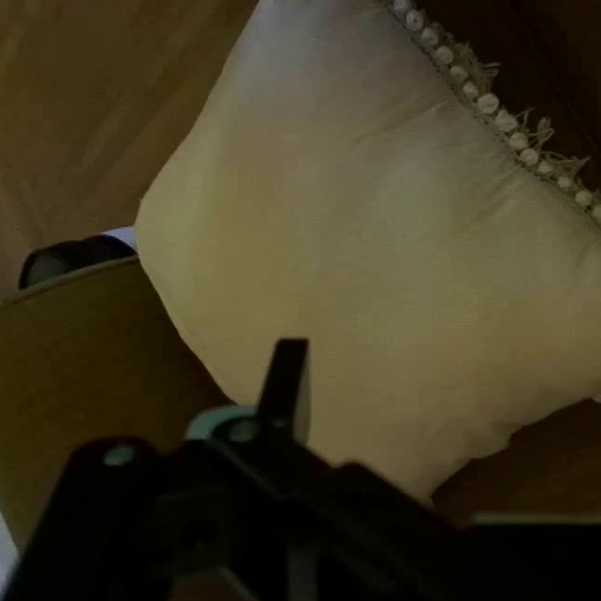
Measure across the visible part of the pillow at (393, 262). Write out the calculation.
Physical size ~ 40.9 cm
Endpoints: (213, 88), (551, 415)
Size in pixels = sqrt((551 - 213)**2 + (415 - 88)**2) = 470 px
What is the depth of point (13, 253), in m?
2.21
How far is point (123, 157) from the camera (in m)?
1.69
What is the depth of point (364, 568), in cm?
8.2
